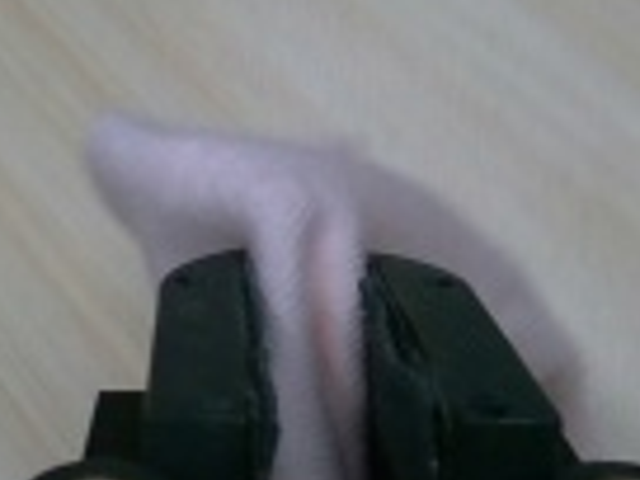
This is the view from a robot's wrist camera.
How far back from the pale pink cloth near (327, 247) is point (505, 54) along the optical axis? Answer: 119mm
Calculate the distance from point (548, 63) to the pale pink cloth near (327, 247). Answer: 131mm
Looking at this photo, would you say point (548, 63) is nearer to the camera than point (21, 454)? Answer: no
